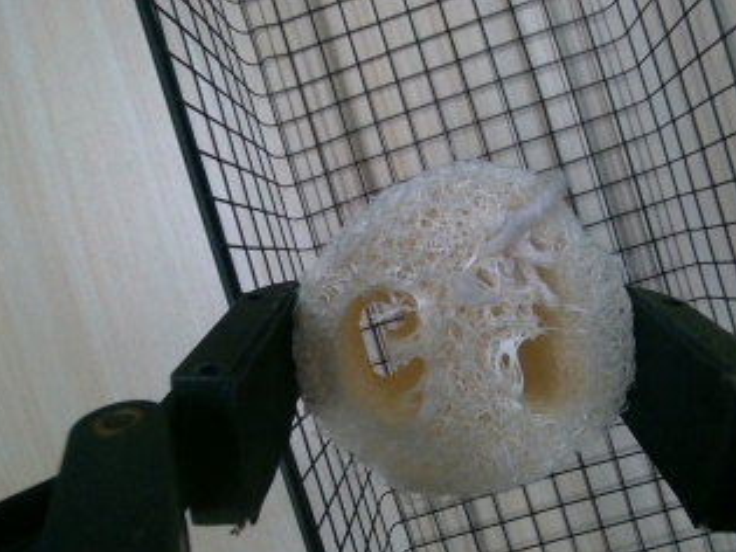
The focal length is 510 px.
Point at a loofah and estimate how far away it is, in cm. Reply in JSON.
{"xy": [466, 265], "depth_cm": 7.3}
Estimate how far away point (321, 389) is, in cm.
8.1
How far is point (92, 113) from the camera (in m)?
0.215
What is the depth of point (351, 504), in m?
0.214
